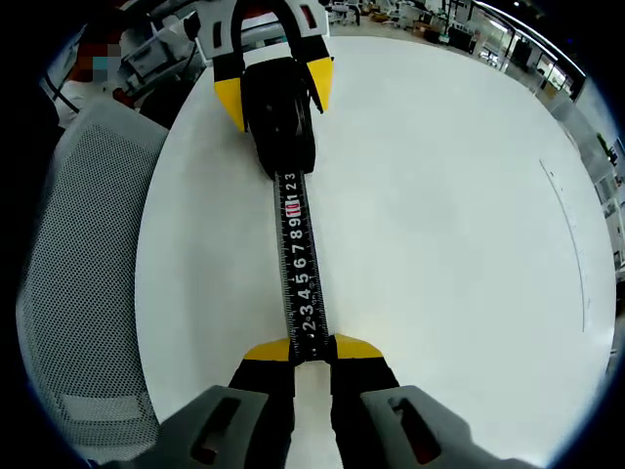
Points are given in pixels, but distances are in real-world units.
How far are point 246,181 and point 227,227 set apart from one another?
0.146 ft

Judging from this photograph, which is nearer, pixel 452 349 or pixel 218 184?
pixel 452 349

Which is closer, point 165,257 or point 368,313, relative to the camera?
point 368,313

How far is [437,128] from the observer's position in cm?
17.9

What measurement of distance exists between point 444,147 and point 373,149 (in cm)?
8.4

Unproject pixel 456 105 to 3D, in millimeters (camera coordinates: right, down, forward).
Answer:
(203, -198, 198)

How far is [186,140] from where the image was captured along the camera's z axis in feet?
0.667

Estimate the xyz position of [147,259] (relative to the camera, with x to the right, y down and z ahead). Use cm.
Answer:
(-16.5, 1.8, 15.3)

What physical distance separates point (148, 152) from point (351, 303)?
0.320 m

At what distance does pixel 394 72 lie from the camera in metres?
0.226

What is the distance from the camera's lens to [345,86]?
0.211m

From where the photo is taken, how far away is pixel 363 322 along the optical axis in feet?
0.414

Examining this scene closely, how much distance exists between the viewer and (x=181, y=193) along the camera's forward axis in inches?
6.82

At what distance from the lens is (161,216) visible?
16.7 cm

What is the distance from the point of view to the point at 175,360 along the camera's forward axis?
0.122 meters

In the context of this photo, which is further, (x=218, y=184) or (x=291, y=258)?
(x=218, y=184)

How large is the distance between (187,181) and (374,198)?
7.15 inches

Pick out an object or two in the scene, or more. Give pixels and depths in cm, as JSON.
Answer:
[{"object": "case", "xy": [279, 108], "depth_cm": 11.3}]
